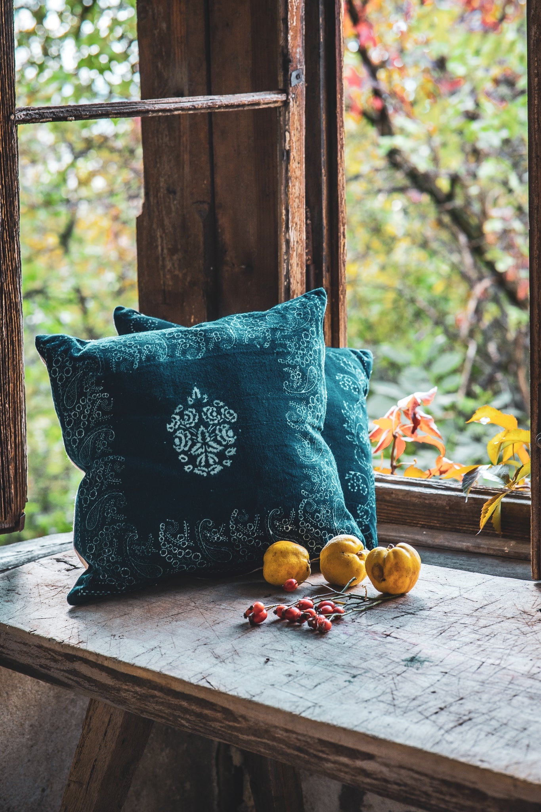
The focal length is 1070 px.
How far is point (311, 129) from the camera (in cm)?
179.6
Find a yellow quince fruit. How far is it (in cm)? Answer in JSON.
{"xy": [393, 568], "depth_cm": 137.9}
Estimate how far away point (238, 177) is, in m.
1.79
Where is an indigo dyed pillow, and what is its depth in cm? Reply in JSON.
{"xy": [196, 446], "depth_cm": 141.7}
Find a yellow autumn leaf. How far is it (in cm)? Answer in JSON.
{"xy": [493, 417], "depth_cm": 165.4}
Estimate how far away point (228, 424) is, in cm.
143.0
